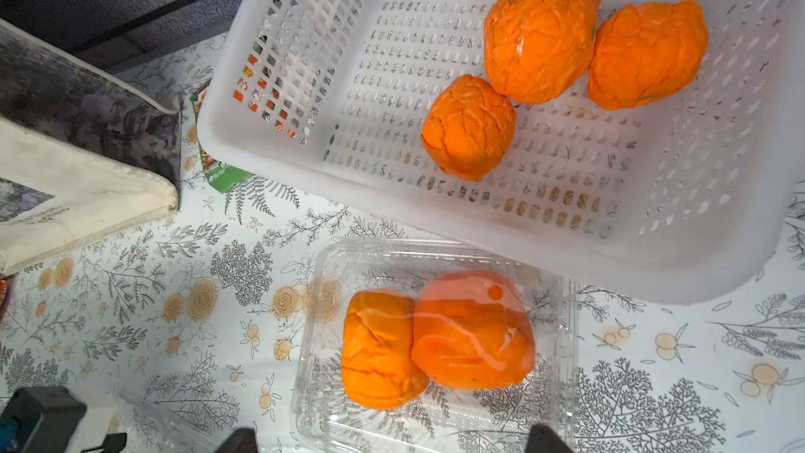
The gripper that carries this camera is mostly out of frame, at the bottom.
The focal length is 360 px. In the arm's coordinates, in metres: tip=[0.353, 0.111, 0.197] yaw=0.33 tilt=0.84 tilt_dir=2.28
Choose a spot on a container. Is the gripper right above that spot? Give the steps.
Container: at (452, 441)
Going straight down, the gripper lands at: (486, 394)
Offset right in the picture ~ -0.026 m
Offset up in the picture ~ -0.030 m
Picture right, in the arm's axes = (cos(yaw), sin(yaw)) = (cos(0.33), sin(0.33)) = (0.946, 0.324)
Picture up, in the arm's axes = (-sin(yaw), cos(yaw)) = (-0.324, 0.946)
Move = offset right * picture right + offset up * picture up = -0.026 * (0.946, 0.324) + (-0.030) * (-0.324, 0.946) = (-0.015, -0.037) m
Target = tip + move = (0.353, 0.111) + (-0.015, -0.037) = (0.338, 0.074) m
Distance to move = sqrt((-0.015)**2 + (-0.037)**2) = 0.040 m
Lined up (within 0.02 m)? 0.040 >= 0.02, so no
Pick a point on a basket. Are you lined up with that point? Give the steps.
Basket: at (639, 201)
Going straight down, the gripper lands at: (486, 394)
Offset right in the picture ~ 0.110 m
Offset up in the picture ~ 0.117 m
Picture right, in the arm's axes = (cos(yaw), sin(yaw)) = (cos(0.33), sin(0.33)) = (0.946, 0.324)
Picture up, in the arm's axes = (-sin(yaw), cos(yaw)) = (-0.324, 0.946)
Move = offset right * picture right + offset up * picture up = 0.110 * (0.946, 0.324) + 0.117 * (-0.324, 0.946) = (0.066, 0.146) m
Target = tip + move = (0.353, 0.111) + (0.066, 0.146) = (0.419, 0.257) m
Distance to move = sqrt(0.066**2 + 0.146**2) = 0.160 m
Lined up (within 0.02 m)? 0.160 >= 0.02, so no
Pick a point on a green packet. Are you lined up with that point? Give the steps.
Green packet: at (220, 176)
Going straight down, the gripper lands at: (486, 394)
Offset right in the picture ~ -0.271 m
Offset up in the picture ~ 0.200 m
Picture right, in the arm's axes = (cos(yaw), sin(yaw)) = (cos(0.33), sin(0.33)) = (0.946, 0.324)
Picture up, in the arm's axes = (-sin(yaw), cos(yaw)) = (-0.324, 0.946)
Move = offset right * picture right + offset up * picture up = -0.271 * (0.946, 0.324) + 0.200 * (-0.324, 0.946) = (-0.321, 0.101) m
Target = tip + move = (0.353, 0.111) + (-0.321, 0.101) = (0.032, 0.212) m
Distance to move = sqrt((-0.321)**2 + 0.101**2) = 0.337 m
Lined up (within 0.02 m)? 0.337 >= 0.02, so no
